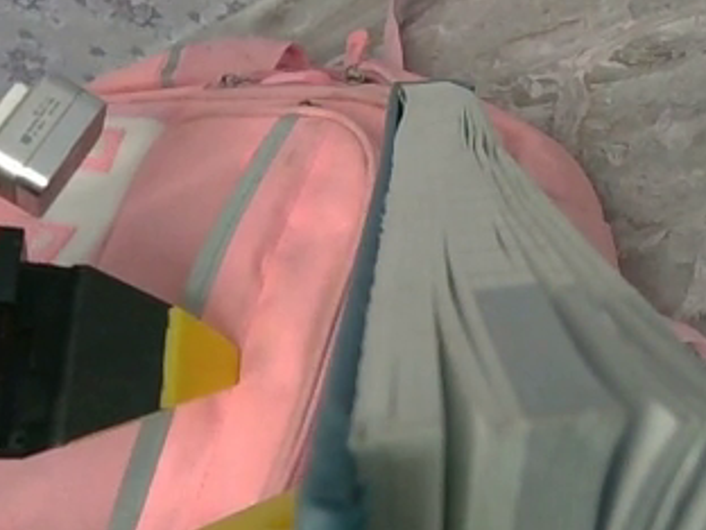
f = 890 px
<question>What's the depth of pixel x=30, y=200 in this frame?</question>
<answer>32.0 centimeters.</answer>
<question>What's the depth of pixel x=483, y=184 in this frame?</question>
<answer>8.0 centimeters.</answer>
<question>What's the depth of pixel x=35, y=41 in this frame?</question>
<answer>72.2 centimeters.</answer>
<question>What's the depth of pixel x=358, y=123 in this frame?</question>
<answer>38.2 centimeters.</answer>
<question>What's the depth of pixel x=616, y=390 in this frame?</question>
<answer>5.1 centimeters.</answer>
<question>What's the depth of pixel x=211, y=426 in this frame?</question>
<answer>33.1 centimeters.</answer>
